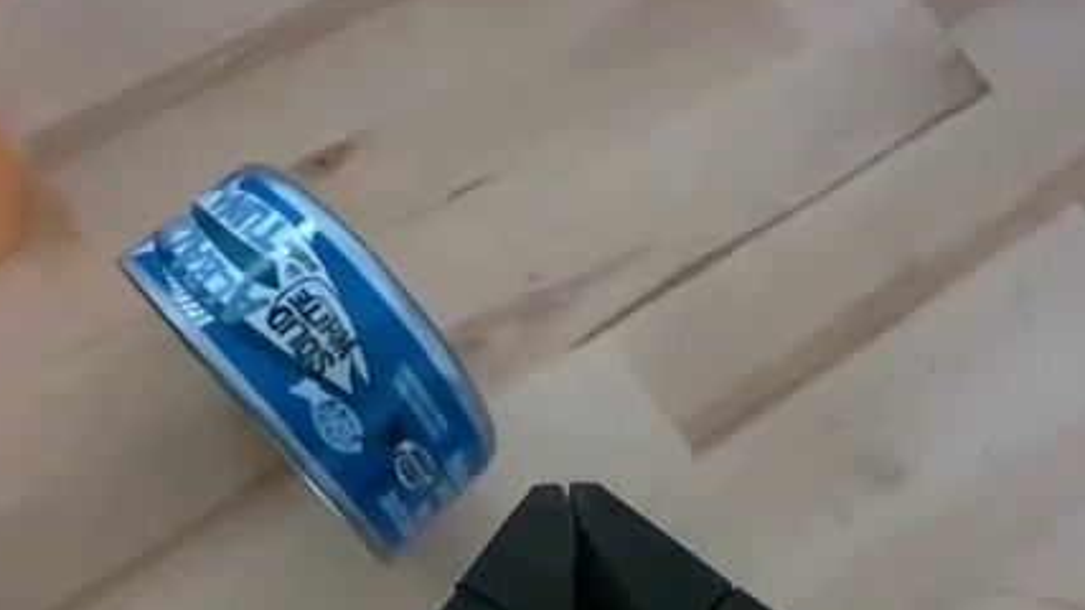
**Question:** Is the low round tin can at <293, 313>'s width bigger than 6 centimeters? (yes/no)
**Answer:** no

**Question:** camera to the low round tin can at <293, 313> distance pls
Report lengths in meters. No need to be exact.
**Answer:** 0.14 meters

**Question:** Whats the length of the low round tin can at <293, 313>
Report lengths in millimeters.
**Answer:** 74 millimeters

